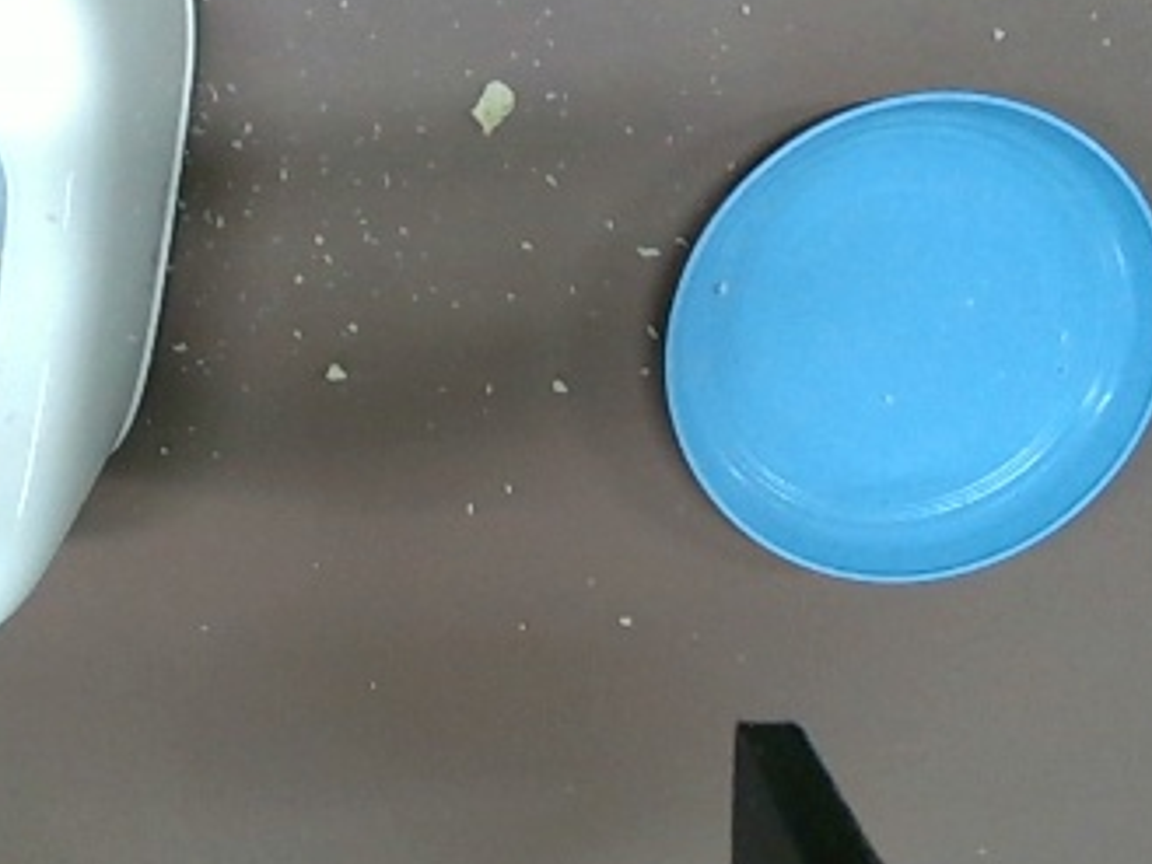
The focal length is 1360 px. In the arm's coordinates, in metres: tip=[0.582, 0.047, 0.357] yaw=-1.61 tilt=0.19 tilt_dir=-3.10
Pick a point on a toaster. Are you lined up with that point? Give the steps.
Toaster: at (47, 159)
Going straight down, the gripper lands at: (380, 142)
Error right in the picture ≈ -0.083 m
Error up in the picture ≈ 0.031 m
Picture right, in the arm's axes = (cos(yaw), sin(yaw)) = (cos(-1.61), sin(-1.61)) = (-0.039, -0.999)
Picture up, in the arm's axes = (-sin(yaw), cos(yaw)) = (0.999, -0.039)
Move = error right · picture right + error up · picture up = -0.083 · (-0.039, -0.999) + 0.031 · (0.999, -0.039) = (0.034, 0.082) m
Target = tip + move = (0.582, 0.047) + (0.034, 0.082) = (0.616, 0.129) m
Distance to move = √(0.034² + 0.082²) = 0.089 m
Lined up (within 0.02 m)? 0.089 ≥ 0.02, so no
